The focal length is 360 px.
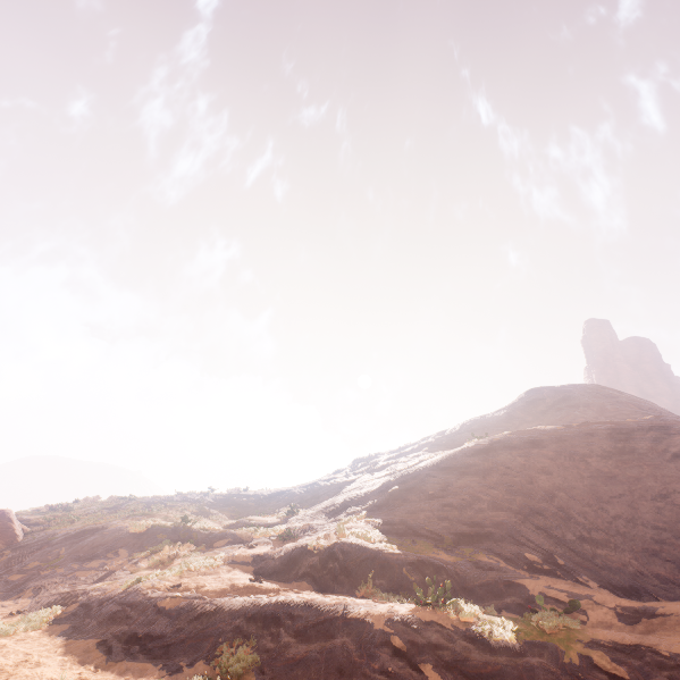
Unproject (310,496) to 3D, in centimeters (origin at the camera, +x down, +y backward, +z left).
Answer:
(1174, -2657, 213)

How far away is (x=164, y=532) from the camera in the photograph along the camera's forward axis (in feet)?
52.5

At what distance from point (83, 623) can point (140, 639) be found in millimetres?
2475

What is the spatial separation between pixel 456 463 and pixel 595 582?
7.21 m

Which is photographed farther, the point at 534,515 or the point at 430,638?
the point at 534,515

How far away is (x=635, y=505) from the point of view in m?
12.2

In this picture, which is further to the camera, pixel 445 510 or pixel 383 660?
pixel 445 510

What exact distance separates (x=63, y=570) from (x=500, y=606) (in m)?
14.8

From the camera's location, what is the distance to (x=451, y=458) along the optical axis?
55.2 feet

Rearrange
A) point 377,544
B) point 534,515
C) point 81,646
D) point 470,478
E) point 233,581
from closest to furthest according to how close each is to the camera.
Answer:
point 81,646 → point 233,581 → point 377,544 → point 534,515 → point 470,478

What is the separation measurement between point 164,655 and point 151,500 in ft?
80.0

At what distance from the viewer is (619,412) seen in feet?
88.6

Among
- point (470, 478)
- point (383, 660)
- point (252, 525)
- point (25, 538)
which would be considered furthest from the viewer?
point (25, 538)

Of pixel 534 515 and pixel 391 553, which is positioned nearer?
pixel 391 553

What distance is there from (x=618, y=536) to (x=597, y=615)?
5.79 metres

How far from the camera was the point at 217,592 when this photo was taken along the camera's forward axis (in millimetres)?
8626

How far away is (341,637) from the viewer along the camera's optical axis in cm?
607

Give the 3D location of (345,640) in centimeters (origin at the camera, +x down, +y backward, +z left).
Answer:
(510, -597, -11)

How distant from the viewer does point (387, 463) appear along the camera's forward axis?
27.3 metres

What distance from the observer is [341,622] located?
252 inches

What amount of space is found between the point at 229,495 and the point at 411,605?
26.5 meters

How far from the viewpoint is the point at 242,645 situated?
21.4 ft

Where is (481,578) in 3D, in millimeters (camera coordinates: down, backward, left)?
(5924, -8686, -3509)
